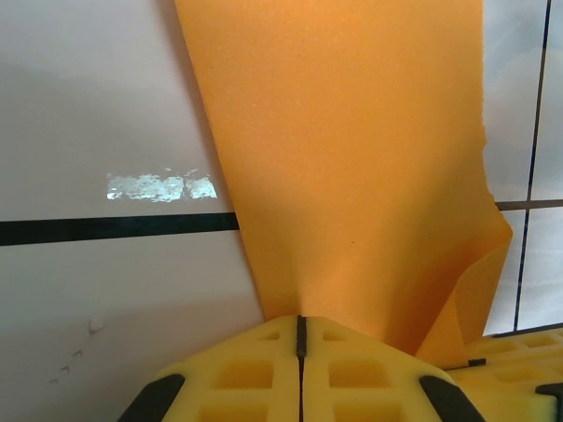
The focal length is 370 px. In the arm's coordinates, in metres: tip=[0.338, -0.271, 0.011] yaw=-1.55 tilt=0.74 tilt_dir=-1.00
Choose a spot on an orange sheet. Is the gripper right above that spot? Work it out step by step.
Orange sheet: pixel (340, 81)
Spot straight below the gripper: (298, 332)
Error right in the picture ~ 0.009 m
Error up in the picture ~ 0.064 m
Picture right, in the arm's axes = (cos(yaw), sin(yaw)) = (cos(-1.55), sin(-1.55)) = (0.021, -1.000)
Picture up, in the arm's axes = (-sin(yaw), cos(yaw)) = (1.000, 0.021)
Move = error right * picture right + error up * picture up = 0.009 * (0.021, -1.000) + 0.064 * (1.000, 0.021) = (0.064, -0.008) m
Goal = tip + move = (0.338, -0.271) + (0.064, -0.008) = (0.402, -0.279) m
Distance to move = sqrt(0.064**2 + (-0.008)**2) = 0.064 m
Lined up (within 0.02 m)? 0.064 >= 0.02, so no
